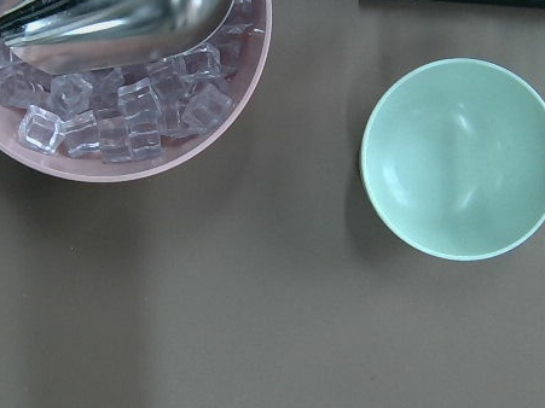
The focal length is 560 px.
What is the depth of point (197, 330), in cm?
41.2
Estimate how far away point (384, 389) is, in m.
0.412
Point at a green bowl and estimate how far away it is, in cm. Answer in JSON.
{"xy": [462, 149], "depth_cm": 41.2}
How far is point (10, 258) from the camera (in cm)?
41.2
